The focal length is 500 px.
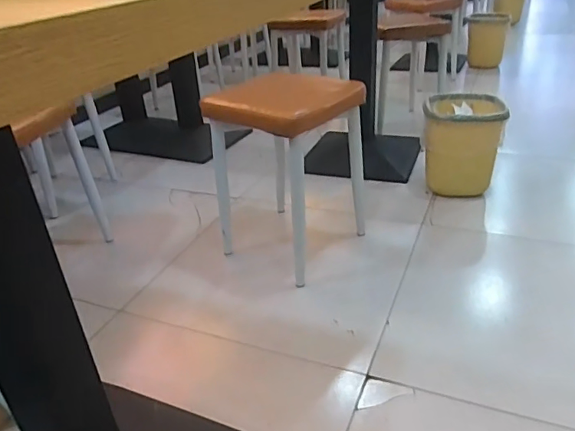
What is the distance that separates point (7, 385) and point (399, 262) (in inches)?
36.97

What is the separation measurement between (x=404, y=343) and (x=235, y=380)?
36.2 cm

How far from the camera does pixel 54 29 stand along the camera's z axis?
0.652 ft

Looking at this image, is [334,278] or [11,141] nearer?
[11,141]

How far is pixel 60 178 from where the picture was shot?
186.5 cm

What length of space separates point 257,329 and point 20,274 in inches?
25.90

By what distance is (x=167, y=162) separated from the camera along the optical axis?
2.09 meters

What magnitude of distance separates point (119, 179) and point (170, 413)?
3.886ft

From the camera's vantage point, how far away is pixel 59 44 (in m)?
0.20

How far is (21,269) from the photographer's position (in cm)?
52.4

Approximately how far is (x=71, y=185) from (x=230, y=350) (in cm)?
107.4

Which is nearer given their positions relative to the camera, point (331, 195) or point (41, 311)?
point (41, 311)

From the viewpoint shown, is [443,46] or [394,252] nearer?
[394,252]

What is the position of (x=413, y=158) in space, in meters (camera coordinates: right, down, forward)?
(0.457, -0.207, 1.807)

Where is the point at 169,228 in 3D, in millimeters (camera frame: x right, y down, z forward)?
(-355, 40, 1502)

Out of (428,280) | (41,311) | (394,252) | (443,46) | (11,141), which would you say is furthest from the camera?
(443,46)

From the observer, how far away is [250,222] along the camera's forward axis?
5.013 ft

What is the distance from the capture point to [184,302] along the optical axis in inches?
47.42

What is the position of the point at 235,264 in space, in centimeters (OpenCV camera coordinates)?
(-13.9, 13.1, 134.2)

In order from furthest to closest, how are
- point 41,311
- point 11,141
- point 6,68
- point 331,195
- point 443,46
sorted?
point 443,46 > point 331,195 > point 41,311 > point 11,141 > point 6,68

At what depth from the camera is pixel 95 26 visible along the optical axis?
0.22 m

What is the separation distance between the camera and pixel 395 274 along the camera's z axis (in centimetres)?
123.6

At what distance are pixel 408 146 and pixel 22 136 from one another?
1271 mm
